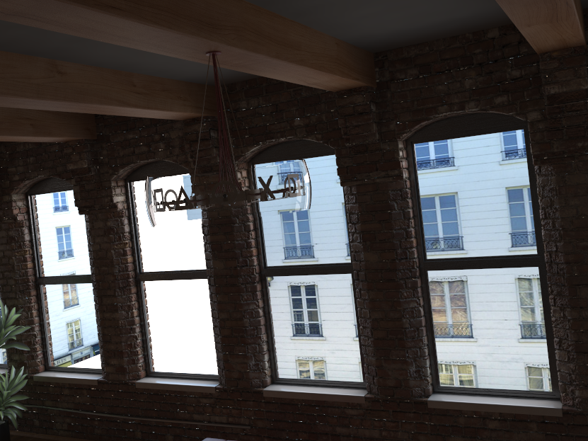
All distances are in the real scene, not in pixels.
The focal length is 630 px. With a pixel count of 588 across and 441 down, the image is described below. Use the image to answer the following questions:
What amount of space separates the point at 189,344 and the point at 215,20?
397 cm

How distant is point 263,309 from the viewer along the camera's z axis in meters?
5.69

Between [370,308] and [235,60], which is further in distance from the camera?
[370,308]

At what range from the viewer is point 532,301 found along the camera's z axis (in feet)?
15.3

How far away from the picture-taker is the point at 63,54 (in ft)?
12.3

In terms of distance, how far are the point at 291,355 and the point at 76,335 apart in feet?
8.62

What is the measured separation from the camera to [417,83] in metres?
4.67

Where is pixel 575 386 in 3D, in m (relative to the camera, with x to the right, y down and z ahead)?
(1.95, 1.15, 4.45)

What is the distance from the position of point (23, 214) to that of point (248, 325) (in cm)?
309

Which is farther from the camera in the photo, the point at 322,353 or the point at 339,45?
the point at 322,353

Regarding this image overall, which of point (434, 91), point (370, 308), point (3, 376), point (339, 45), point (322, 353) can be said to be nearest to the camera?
point (339, 45)

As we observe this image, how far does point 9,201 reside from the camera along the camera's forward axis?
682 cm

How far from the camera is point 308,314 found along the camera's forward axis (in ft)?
18.1

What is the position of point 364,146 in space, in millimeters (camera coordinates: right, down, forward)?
(544, -573, 4862)

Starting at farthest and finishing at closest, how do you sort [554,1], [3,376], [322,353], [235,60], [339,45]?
[3,376] → [322,353] → [339,45] → [235,60] → [554,1]

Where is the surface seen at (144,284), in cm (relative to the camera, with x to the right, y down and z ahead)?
(-151, 64, 633)

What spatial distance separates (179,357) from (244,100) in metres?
2.63

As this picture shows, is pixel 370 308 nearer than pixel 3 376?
Yes

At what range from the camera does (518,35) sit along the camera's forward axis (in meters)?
4.32

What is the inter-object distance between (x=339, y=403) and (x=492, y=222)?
6.33 ft

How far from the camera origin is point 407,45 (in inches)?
184

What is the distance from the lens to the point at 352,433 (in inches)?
206

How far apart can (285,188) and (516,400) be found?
296 cm
